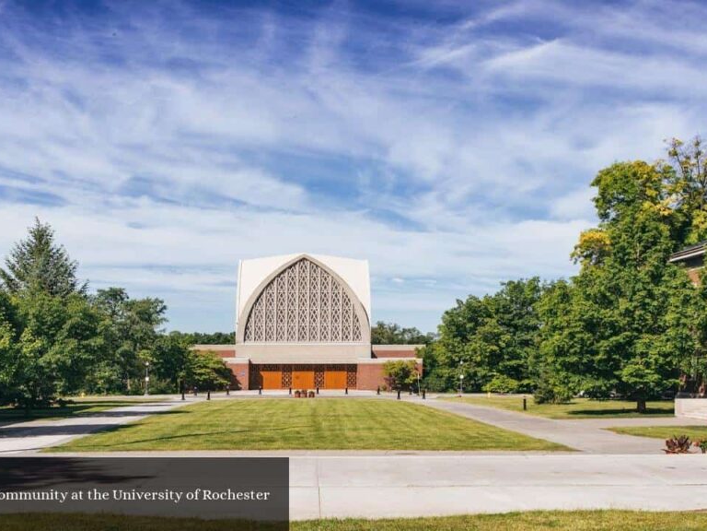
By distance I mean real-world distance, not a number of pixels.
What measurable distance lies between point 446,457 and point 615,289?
24803 mm

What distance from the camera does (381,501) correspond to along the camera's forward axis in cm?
1504

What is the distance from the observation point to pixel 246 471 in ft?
62.2

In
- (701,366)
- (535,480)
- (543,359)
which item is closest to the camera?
(535,480)

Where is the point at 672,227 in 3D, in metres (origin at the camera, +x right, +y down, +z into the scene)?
(22.91, -2.75, 59.06)

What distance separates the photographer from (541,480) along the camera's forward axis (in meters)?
17.5

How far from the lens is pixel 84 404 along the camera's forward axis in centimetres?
6112

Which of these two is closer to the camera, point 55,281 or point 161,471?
point 161,471

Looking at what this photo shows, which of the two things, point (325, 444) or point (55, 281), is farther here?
point (55, 281)

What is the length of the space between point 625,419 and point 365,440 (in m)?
16.7

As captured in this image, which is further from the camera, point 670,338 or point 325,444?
point 670,338

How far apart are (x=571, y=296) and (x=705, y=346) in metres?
16.0

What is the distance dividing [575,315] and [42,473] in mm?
29754

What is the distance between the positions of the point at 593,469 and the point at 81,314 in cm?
3581

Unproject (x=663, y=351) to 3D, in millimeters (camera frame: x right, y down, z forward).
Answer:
(14315, 3984, 37973)

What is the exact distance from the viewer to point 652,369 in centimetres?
4002

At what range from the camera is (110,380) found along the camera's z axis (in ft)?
219

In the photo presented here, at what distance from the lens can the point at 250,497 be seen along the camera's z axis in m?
15.1

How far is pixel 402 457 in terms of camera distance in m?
22.2

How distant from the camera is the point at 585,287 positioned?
4519 centimetres

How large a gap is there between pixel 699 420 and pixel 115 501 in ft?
102

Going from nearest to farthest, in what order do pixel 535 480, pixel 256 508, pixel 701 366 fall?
1. pixel 256 508
2. pixel 535 480
3. pixel 701 366

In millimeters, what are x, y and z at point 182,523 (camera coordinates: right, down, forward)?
(-2564, 3863, 12001)
